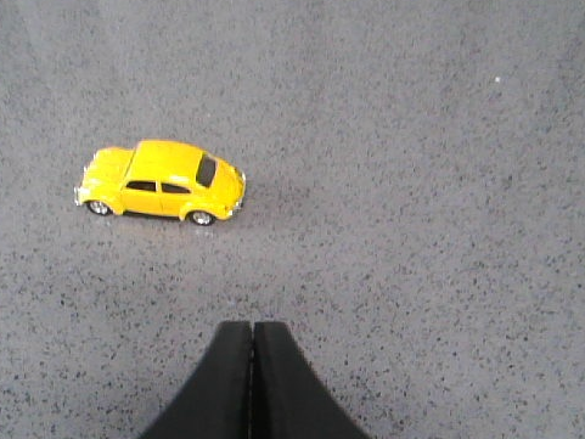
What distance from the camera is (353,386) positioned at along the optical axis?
31.8 centimetres

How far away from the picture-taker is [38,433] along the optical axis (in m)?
0.299

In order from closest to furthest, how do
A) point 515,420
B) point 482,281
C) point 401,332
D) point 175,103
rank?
point 515,420 → point 401,332 → point 482,281 → point 175,103

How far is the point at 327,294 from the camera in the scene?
0.353 m

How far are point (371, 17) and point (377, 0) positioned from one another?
2.7 centimetres

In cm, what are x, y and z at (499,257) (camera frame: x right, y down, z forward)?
(12.4, 2.3, 37.2)

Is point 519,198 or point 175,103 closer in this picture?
point 519,198

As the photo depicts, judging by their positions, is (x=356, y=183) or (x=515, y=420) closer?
(x=515, y=420)

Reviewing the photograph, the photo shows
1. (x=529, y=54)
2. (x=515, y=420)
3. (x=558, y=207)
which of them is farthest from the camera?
(x=529, y=54)

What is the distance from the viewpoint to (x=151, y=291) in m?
0.354

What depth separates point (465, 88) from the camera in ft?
1.544

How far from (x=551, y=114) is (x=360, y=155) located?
0.476 ft

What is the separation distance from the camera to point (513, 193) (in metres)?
0.404

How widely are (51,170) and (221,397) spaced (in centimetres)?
37.2

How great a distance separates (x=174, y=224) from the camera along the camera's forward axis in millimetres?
386

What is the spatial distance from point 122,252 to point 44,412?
0.347 feet

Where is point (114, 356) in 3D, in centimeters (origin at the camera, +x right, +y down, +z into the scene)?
(-9.8, 7.6, 32.6)

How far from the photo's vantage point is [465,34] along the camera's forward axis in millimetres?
514

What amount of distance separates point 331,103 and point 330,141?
0.041m

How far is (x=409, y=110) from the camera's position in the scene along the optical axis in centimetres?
45.6

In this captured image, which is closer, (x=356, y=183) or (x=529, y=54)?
(x=356, y=183)

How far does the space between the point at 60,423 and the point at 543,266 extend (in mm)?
285

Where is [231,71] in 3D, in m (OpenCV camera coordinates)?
(-0.050, -0.121, 0.486)
